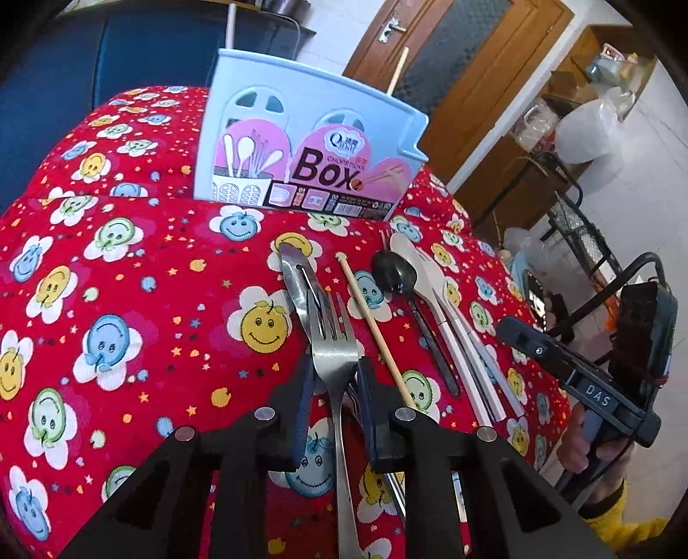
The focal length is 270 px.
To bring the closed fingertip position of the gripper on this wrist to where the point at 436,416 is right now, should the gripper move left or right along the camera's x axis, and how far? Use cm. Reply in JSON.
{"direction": "right", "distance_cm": 6.0}

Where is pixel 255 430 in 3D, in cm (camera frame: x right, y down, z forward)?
(-2.5, 4.0, 6.9)

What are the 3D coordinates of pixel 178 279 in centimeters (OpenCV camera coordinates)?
(-8.7, -0.8, 12.6)

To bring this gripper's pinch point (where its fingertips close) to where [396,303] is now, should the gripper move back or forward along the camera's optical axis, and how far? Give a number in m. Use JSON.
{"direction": "forward", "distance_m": 0.052}

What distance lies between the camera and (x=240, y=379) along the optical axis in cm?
11.4

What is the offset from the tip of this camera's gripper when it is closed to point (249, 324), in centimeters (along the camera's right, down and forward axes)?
(-4.6, -1.9, 0.2)

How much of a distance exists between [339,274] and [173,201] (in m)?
0.130

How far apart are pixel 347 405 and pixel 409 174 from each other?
0.636 ft

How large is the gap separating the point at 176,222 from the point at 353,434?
163 millimetres

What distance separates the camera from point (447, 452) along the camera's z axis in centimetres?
6.2

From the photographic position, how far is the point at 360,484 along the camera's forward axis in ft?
0.340

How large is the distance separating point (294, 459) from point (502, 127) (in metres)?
1.677

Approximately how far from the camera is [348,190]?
0.671 ft

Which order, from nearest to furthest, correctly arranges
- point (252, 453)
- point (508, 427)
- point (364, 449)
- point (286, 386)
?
point (252, 453), point (286, 386), point (364, 449), point (508, 427)

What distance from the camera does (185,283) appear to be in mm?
127

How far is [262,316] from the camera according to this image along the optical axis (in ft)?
0.452

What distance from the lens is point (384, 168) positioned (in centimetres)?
19.9

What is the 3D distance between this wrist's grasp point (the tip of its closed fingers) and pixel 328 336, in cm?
1.5

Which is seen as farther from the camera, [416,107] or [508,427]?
[416,107]

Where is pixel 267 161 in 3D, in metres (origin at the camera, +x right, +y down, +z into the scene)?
(-0.048, -0.091, 0.160)

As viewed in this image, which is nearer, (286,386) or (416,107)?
(286,386)

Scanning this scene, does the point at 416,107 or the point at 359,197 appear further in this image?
the point at 416,107

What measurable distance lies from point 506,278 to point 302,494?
1.126 ft

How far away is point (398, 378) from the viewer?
143 millimetres

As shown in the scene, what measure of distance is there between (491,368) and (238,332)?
0.188 m

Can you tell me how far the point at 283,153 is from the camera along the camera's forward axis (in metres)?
0.160

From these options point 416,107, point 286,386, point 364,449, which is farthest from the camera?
point 416,107
